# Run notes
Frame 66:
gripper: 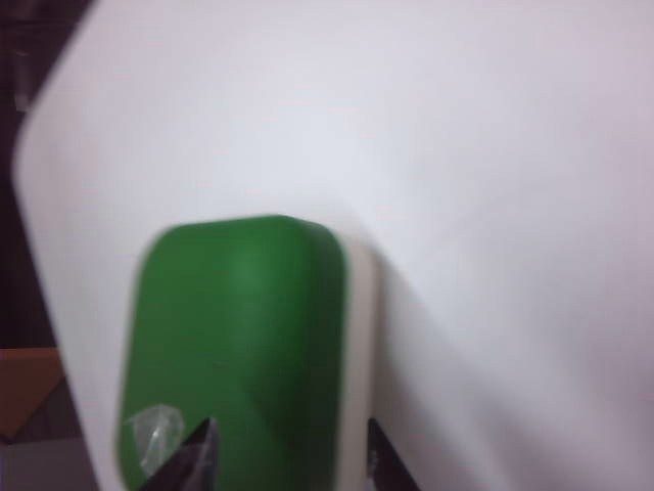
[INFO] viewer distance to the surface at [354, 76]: 21.2 centimetres.
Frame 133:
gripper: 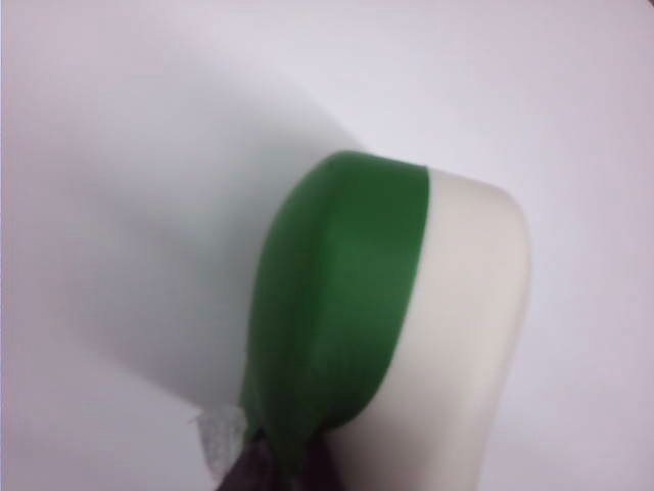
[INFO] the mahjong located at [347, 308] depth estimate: 9.5 centimetres.
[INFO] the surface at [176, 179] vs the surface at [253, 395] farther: The surface at [176, 179].
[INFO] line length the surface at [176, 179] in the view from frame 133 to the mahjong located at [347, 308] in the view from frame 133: 8.6 centimetres.
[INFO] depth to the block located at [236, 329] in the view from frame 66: 14.5 centimetres.
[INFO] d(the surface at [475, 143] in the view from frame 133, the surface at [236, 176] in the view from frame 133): 9.6 centimetres.
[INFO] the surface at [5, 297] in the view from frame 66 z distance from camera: 175.3 centimetres.
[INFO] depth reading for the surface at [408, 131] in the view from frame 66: 19.1 centimetres.
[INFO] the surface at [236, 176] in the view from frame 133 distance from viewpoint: 15.8 centimetres.
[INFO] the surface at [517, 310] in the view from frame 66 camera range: 15.5 centimetres.
